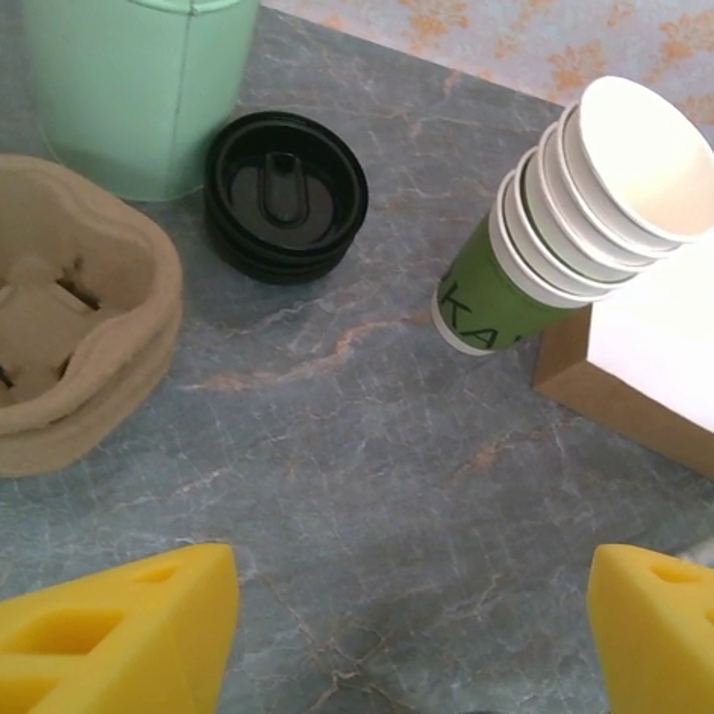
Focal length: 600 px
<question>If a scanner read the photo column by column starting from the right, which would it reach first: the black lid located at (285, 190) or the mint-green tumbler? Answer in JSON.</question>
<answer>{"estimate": "the black lid"}</answer>
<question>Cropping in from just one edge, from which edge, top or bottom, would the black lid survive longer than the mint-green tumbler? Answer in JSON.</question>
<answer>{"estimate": "top"}</answer>
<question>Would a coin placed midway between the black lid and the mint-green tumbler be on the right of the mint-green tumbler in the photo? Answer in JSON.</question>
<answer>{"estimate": "yes"}</answer>
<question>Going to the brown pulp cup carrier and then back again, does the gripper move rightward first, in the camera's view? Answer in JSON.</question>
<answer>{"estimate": "no"}</answer>
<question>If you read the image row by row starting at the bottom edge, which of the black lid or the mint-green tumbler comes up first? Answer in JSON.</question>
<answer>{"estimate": "the black lid"}</answer>
